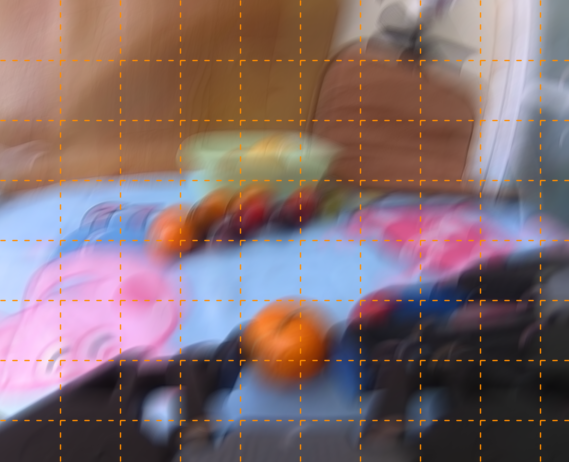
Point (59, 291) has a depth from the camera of 19 centimeters.
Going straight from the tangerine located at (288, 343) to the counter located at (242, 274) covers 11 centimeters.
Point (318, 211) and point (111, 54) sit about 37 centimeters from each other.
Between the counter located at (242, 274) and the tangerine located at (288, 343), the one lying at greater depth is the counter.
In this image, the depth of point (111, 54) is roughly 36 centimeters.
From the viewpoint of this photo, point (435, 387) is 8 centimeters away.
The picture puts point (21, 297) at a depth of 18 centimeters.
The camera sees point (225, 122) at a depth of 47 centimeters.
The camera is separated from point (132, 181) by 40 centimeters.
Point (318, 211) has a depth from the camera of 34 centimeters.
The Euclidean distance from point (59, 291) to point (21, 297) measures 4 centimeters.
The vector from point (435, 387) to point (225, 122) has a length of 47 centimeters.
